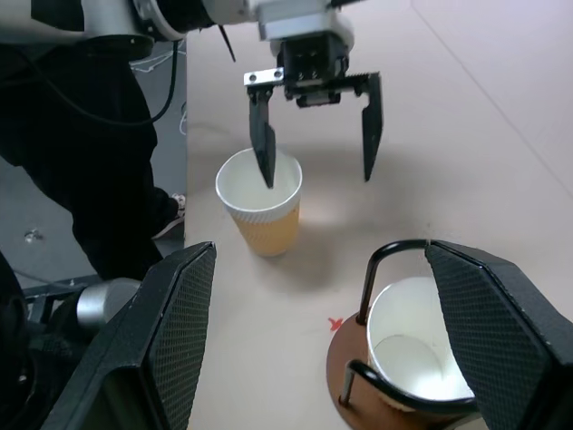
(1) Is the point at 494,283 more remote from the camera than the point at 229,256? Answer yes or no.
Solution: no
(2) between the point at 32,142 and the point at 170,374 which is further from camera
Solution: the point at 32,142
(3) What distance is the point at 305,73 from the camera at?
Solution: 25.3 centimetres
(4) What depth does the camera see the point at 258,130 at?
Solution: 27.4 centimetres
(5) Tell me the distance between the point at 18,419 and the point at 305,73.
Solution: 35.7 centimetres
